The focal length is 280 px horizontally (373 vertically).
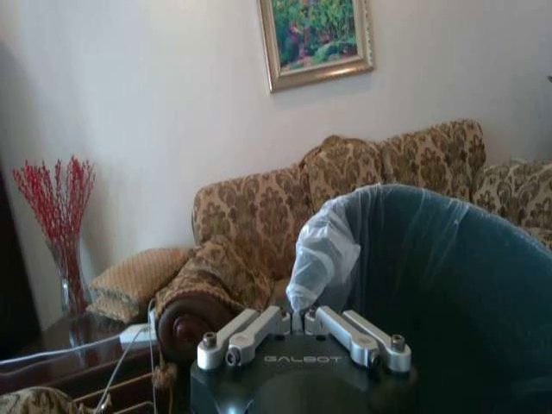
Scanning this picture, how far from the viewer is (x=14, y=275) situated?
1.75 metres

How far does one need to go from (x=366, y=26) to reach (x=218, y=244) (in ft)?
5.42

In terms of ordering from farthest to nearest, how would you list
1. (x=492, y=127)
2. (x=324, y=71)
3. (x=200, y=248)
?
1. (x=492, y=127)
2. (x=324, y=71)
3. (x=200, y=248)

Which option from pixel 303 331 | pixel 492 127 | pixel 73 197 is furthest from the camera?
pixel 492 127

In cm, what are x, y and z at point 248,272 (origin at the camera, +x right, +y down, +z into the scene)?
(-15.6, 23.6, 137.0)

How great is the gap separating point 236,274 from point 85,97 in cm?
145.0

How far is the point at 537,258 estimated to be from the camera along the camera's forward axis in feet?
0.65

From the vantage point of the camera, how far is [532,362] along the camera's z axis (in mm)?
200

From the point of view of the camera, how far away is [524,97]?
2.35 m

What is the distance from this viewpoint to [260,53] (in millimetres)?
2015

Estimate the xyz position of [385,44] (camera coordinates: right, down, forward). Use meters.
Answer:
(0.802, -0.946, 2.150)

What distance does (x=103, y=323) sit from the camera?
155.8cm

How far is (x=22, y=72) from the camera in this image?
5.871 feet

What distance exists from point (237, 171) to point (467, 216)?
185.5 cm

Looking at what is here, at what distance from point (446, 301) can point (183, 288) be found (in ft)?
3.64

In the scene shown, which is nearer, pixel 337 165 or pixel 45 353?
pixel 45 353

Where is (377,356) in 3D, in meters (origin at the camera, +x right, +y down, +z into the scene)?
(0.052, 0.060, 0.150)

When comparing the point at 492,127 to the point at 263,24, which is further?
the point at 492,127

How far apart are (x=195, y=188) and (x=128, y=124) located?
549 mm

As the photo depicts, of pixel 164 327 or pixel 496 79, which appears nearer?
pixel 164 327

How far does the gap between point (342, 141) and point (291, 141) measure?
1.208ft

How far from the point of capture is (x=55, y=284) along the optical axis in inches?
74.13

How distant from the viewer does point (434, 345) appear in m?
0.25
